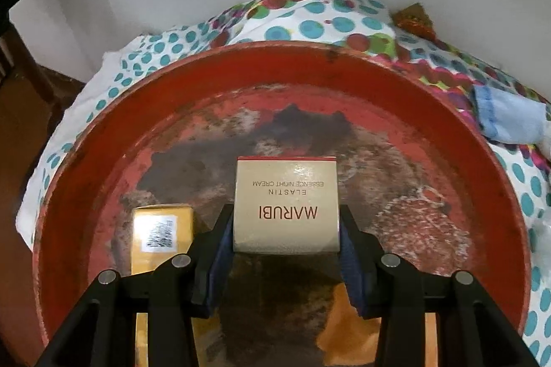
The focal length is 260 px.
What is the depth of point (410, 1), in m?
0.279
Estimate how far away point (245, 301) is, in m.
0.128
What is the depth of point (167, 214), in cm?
11.0
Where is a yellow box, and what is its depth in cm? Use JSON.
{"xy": [162, 238], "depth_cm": 10.2}
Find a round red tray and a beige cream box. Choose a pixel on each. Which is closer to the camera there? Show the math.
Round red tray: at (68, 154), depth ≈ 12.9 cm
Beige cream box: at (286, 205), depth ≈ 10.8 cm
Depths: 10.8 < 12.9
Answer: beige cream box
